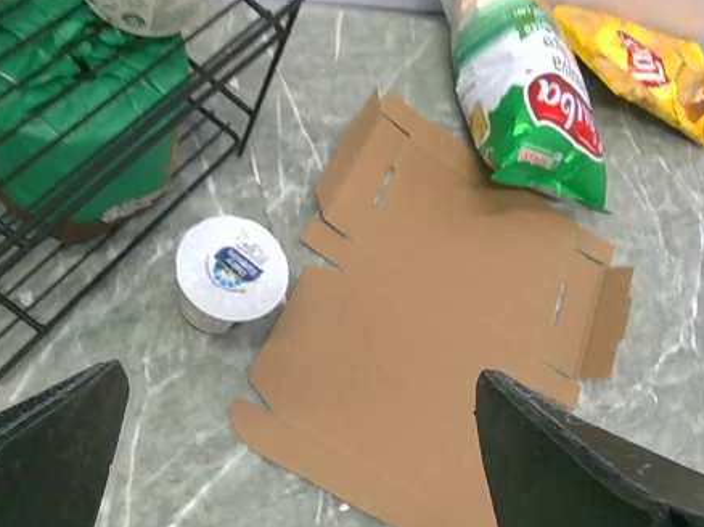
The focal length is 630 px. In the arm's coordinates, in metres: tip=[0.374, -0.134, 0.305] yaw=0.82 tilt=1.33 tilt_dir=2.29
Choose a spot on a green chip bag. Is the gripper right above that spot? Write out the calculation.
Green chip bag: pixel (523, 95)
Where the gripper would land: (149, 509)
Offset right in the picture ≈ 0.249 m
Offset up in the picture ≈ 0.328 m
Picture right, in the arm's axes = (cos(yaw), sin(yaw)) = (cos(0.82), sin(0.82)) = (0.682, 0.731)
Picture up, in the arm's axes = (-sin(yaw), cos(yaw)) = (-0.731, 0.682)
Move = offset right × picture right + offset up × picture up = 0.249 × (0.682, 0.731) + 0.328 × (-0.731, 0.682) = (-0.070, 0.406) m
Target = tip + move = (0.374, -0.134) + (-0.070, 0.406) = (0.304, 0.272) m
Distance to move = √((-0.070)² + 0.406²) = 0.412 m
Lined up (within 0.02 m)? 0.412 ≥ 0.02, so no
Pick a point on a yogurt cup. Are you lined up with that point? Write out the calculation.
Yogurt cup: pixel (230, 261)
Where the gripper would land: (149, 509)
Offset right in the picture ≈ 0.026 m
Offset up in the picture ≈ 0.148 m
Picture right, in the arm's axes = (cos(yaw), sin(yaw)) = (cos(0.82), sin(0.82)) = (0.682, 0.731)
Picture up, in the arm's axes = (-sin(yaw), cos(yaw)) = (-0.731, 0.682)
Move = offset right × picture right + offset up × picture up = 0.026 × (0.682, 0.731) + 0.148 × (-0.731, 0.682) = (-0.090, 0.120) m
Target = tip + move = (0.374, -0.134) + (-0.090, 0.120) = (0.284, -0.014) m
Distance to move = √((-0.090)² + 0.120²) = 0.150 m
Lined up (within 0.02 m)? 0.150 ≥ 0.02, so no
